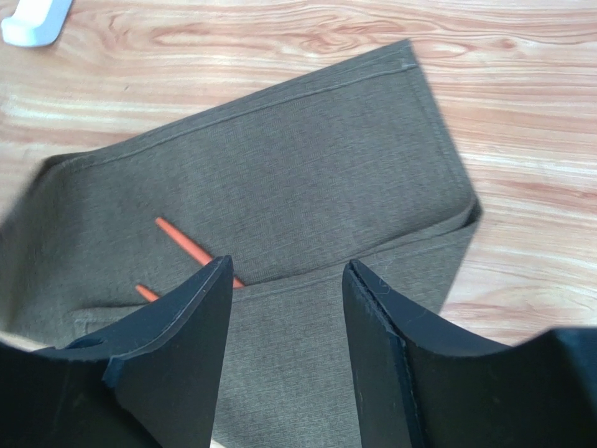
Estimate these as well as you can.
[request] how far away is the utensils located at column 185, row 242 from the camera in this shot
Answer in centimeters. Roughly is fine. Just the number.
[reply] 31
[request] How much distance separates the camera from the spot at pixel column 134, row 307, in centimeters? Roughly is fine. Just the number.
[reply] 31
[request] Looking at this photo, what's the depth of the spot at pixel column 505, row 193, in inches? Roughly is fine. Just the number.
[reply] 12
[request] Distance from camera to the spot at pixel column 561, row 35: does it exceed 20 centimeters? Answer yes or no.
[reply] Yes
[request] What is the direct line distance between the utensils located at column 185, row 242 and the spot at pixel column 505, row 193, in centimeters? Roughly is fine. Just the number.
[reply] 24
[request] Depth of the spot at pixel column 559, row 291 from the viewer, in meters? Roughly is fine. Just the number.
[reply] 0.29
